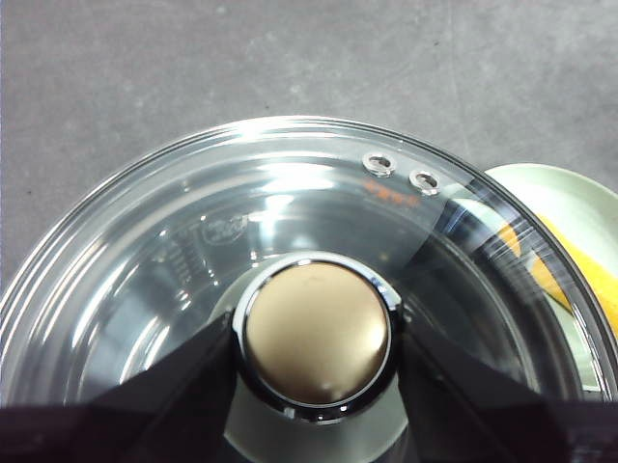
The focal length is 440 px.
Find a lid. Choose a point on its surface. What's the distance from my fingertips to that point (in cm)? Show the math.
Where the fingertips would meet: at (315, 320), depth ~ 13.3 cm
Lid: at (133, 272), depth ~ 18.4 cm
Forward = object depth - fingertip depth = 18.4 - 13.3 = 5.1 cm
Right of the fingertips ~ -7.6 cm
Down from the fingertips ~ -1.0 cm
Total distance = sqrt(forward**2 + right**2 + down**2) = sqrt(5.1**2 + (-7.6)**2 + (-1.0)**2) = 9.2 cm
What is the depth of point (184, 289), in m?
0.20
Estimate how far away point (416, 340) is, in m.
0.10
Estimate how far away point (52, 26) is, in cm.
47.9
